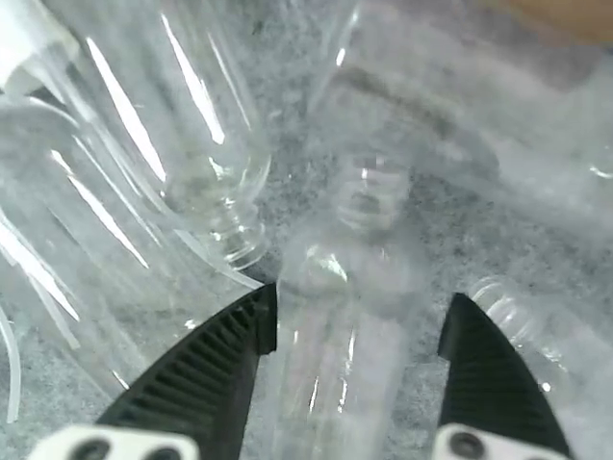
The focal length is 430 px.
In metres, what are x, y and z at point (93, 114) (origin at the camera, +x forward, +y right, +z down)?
(0.133, -0.064, -0.035)

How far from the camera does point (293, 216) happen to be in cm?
14.4

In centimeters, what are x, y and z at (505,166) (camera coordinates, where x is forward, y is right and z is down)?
(13.6, 6.3, -2.0)

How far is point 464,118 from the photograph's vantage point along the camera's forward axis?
131 mm

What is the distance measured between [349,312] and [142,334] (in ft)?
0.253

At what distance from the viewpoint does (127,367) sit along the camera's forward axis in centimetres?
16.9

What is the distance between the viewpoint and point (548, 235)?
0.144 metres

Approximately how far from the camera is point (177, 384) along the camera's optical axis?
9.2cm

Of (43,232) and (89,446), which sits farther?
(43,232)

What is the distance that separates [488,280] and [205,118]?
109 mm

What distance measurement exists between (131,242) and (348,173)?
0.077m

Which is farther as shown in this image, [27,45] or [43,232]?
[43,232]

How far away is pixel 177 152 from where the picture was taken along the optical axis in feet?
0.448

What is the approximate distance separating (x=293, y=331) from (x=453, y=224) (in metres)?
0.066

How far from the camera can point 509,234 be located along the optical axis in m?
0.144

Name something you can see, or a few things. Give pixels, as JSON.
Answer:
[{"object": "clear bottle", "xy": [337, 288]}]

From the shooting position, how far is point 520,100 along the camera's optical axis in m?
0.128

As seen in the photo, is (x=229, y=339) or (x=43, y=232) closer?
(x=229, y=339)
